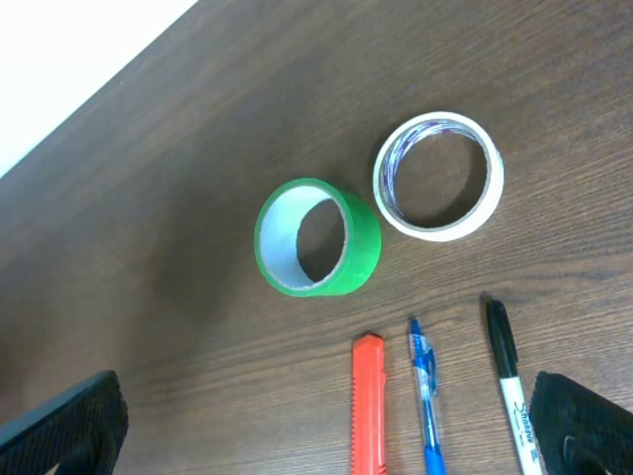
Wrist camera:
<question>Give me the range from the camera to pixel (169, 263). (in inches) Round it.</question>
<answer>19 inches.</answer>
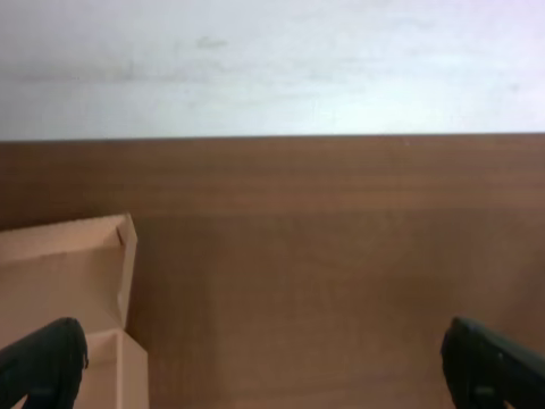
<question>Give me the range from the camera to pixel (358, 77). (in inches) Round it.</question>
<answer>21 inches.</answer>
